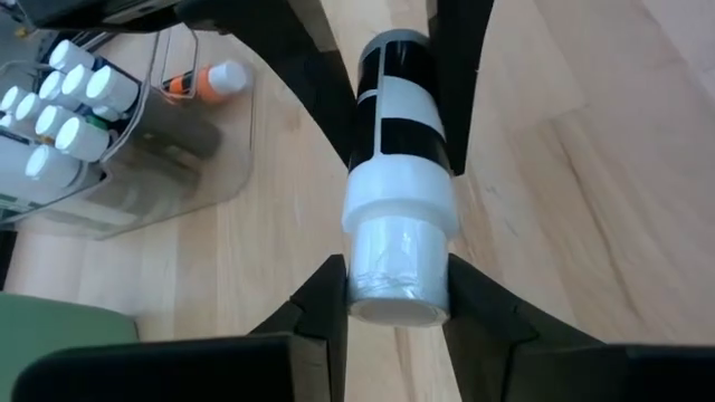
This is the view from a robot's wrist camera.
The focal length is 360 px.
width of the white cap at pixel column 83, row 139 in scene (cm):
3.0
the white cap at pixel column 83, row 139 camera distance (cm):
24.5
